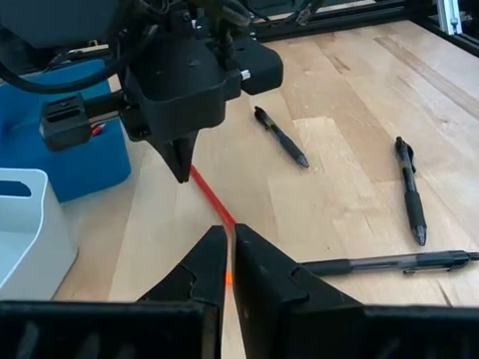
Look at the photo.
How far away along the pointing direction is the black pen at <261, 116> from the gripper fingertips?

About 12.6 in.

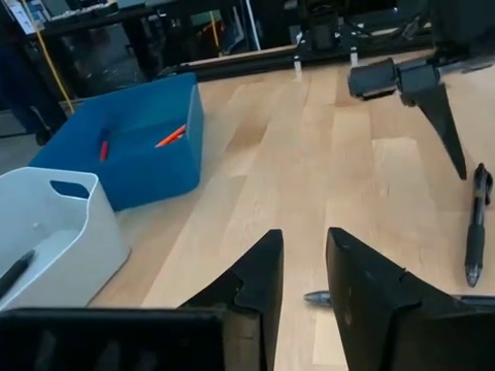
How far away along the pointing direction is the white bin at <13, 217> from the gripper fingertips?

About 8.1 in.

